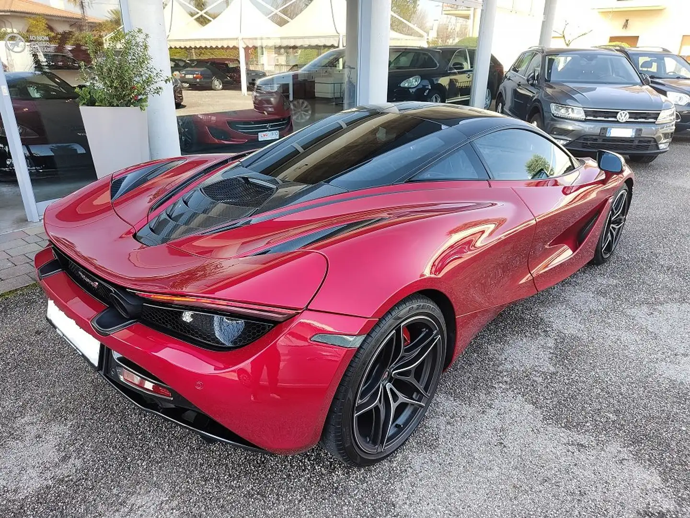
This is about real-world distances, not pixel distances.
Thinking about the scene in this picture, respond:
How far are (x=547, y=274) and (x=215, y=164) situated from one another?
2.04 metres

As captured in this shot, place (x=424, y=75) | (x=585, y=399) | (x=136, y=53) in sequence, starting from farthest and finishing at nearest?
1. (x=424, y=75)
2. (x=136, y=53)
3. (x=585, y=399)

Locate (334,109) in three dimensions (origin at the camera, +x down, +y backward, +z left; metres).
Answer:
(-2.63, -8.57, 0.18)

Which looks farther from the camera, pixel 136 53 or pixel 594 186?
pixel 136 53

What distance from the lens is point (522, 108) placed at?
7.79 metres

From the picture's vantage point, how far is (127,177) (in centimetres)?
259

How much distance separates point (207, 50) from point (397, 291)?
608cm

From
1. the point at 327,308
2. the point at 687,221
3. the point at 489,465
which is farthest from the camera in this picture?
the point at 687,221

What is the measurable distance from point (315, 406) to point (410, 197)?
1.00 metres

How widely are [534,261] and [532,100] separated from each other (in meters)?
5.53

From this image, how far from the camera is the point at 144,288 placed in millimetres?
1585

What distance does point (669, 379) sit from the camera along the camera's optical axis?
261 cm

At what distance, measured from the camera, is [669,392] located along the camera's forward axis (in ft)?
8.25

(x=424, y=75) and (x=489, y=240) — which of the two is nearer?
(x=489, y=240)

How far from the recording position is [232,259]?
1.67 meters

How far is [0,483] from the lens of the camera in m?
1.86

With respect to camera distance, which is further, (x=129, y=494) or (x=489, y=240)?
(x=489, y=240)

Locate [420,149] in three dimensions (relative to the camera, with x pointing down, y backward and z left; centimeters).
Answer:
(-54, -240, -38)

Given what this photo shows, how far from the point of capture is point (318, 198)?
2.07m

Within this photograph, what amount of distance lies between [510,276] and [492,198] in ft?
1.36

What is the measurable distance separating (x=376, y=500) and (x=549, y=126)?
20.7 feet

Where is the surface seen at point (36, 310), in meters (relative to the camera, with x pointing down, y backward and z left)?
(0.32, -3.06, 1.94)

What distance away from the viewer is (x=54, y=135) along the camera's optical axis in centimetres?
511
